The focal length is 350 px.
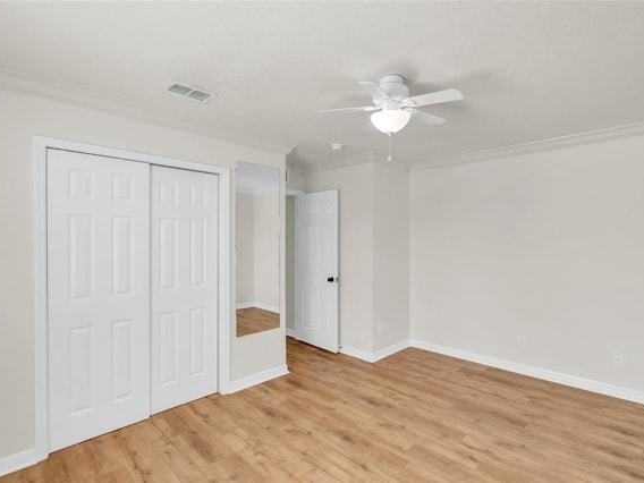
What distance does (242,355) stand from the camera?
11.5 feet

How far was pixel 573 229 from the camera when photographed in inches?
136

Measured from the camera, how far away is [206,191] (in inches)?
130

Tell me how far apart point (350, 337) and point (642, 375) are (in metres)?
2.91

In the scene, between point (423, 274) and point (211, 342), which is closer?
point (211, 342)

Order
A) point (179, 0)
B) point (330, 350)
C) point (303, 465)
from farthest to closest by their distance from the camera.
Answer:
point (330, 350) > point (303, 465) > point (179, 0)

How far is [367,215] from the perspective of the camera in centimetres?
427

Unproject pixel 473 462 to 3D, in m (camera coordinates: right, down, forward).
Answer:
(1.02, 1.49, 2.30)

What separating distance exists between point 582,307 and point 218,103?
3912 mm

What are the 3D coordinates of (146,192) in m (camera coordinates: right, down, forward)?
(-1.44, -0.41, 2.91)

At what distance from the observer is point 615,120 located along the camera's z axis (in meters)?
2.91

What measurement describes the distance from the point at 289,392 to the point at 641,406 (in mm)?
3209

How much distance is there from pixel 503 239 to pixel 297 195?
2737 millimetres

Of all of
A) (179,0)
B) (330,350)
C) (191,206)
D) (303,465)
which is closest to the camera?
(179,0)

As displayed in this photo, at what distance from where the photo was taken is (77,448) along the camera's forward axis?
2525mm

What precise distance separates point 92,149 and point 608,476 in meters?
4.17

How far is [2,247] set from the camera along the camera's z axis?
2.30 meters

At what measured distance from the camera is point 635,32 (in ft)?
5.47

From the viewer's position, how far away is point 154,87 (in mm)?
2400

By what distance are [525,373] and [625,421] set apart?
3.35 feet

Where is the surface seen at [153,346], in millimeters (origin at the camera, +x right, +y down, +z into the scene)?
(-1428, 892, 2997)

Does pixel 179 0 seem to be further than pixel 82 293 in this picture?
No

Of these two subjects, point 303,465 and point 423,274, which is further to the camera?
point 423,274
